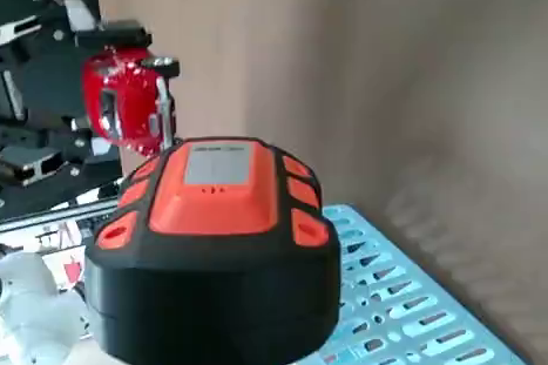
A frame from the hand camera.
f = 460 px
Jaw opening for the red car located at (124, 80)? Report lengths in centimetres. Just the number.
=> 6.0
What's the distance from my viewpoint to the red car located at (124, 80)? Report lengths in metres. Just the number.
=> 0.286
